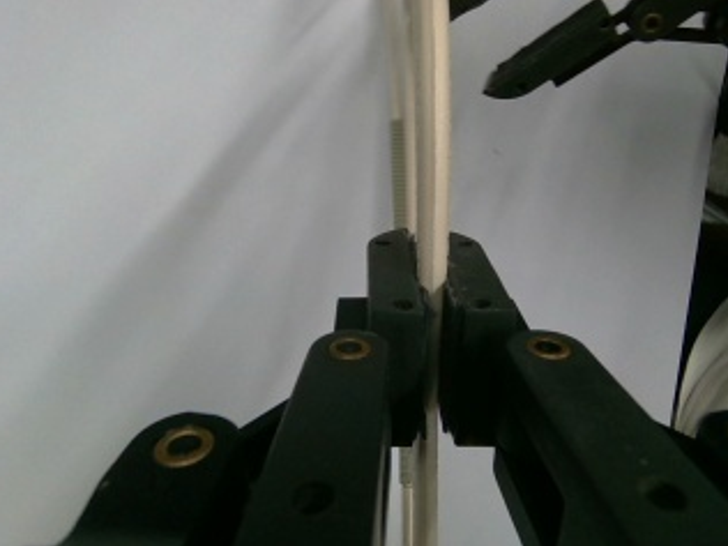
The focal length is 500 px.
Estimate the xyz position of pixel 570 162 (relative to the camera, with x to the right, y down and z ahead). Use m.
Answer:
(0.110, -0.059, 0.260)

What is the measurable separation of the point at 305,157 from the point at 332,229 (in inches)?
1.44

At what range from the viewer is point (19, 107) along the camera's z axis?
202 mm

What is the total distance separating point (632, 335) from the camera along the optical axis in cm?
22.6

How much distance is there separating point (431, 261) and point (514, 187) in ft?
0.556

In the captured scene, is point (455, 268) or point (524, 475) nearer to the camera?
point (524, 475)

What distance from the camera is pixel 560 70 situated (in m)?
0.144

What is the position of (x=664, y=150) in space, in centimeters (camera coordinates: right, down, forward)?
(17.5, -7.1, 28.2)

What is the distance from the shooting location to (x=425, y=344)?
85 mm

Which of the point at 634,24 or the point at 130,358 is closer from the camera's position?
the point at 634,24

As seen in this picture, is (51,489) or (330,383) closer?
(330,383)

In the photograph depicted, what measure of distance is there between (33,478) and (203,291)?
77 millimetres

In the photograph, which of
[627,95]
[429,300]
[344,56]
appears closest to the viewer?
[429,300]

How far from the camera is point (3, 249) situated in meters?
0.180

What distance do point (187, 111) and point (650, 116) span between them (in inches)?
10.22

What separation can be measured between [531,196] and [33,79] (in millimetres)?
223

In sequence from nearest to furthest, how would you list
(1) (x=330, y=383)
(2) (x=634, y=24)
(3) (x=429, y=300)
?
1. (1) (x=330, y=383)
2. (3) (x=429, y=300)
3. (2) (x=634, y=24)

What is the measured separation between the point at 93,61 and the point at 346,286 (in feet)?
0.477

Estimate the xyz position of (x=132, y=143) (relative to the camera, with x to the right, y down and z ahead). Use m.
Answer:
(-0.094, -0.052, 0.207)

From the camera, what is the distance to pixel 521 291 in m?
0.222

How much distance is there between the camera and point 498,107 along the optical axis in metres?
0.263

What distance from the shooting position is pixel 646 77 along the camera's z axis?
1.001 feet

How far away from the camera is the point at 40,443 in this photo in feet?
0.524
